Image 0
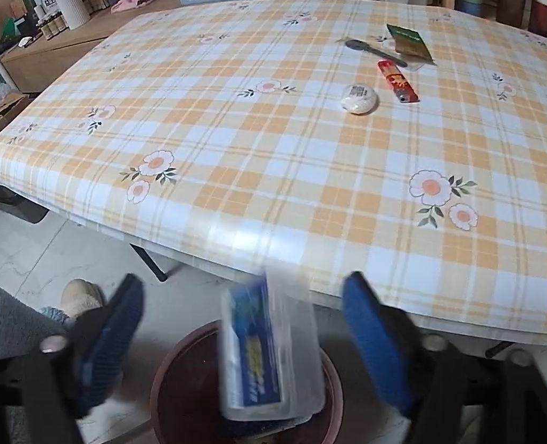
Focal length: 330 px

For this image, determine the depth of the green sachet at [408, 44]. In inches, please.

approx. 14.8 inches

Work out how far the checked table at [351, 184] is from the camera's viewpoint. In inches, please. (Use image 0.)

approx. 10.8 inches

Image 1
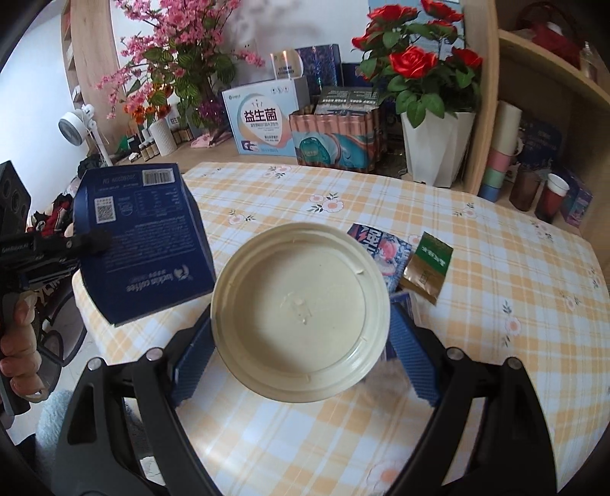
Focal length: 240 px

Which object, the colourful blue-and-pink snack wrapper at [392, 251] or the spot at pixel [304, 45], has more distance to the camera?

the spot at pixel [304, 45]

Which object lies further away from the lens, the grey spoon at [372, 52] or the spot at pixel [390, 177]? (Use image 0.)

the grey spoon at [372, 52]

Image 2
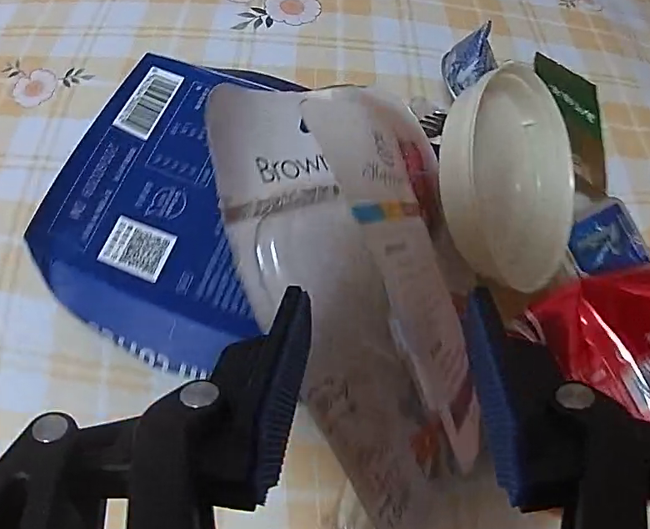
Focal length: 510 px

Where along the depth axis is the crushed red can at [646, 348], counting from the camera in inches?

approx. 6.5 inches

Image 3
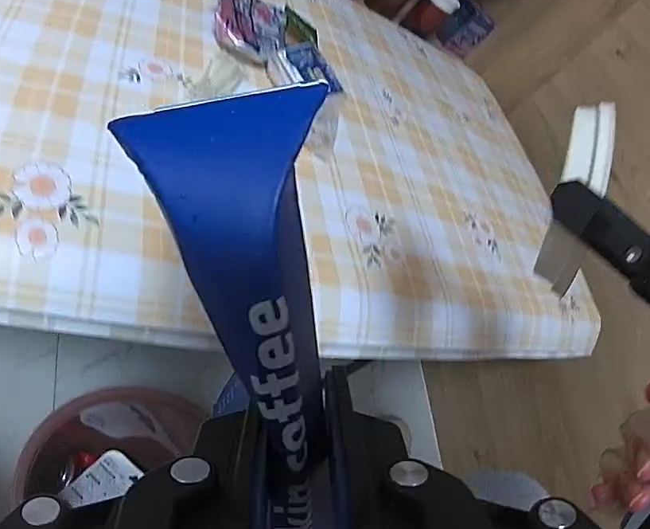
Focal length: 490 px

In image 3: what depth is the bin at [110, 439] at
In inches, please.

approx. 22.9 inches

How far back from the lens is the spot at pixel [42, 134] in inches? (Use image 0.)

approx. 16.5 inches

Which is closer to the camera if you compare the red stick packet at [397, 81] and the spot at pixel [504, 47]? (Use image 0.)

the red stick packet at [397, 81]

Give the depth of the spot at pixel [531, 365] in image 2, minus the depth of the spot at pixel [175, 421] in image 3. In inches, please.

-16.8 inches

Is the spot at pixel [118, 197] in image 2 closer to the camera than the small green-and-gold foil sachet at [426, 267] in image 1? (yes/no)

yes

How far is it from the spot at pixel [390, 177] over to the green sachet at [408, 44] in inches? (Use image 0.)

approx. 9.6 inches

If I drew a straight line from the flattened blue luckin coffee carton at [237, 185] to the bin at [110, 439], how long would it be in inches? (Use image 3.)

approx. 24.9 inches

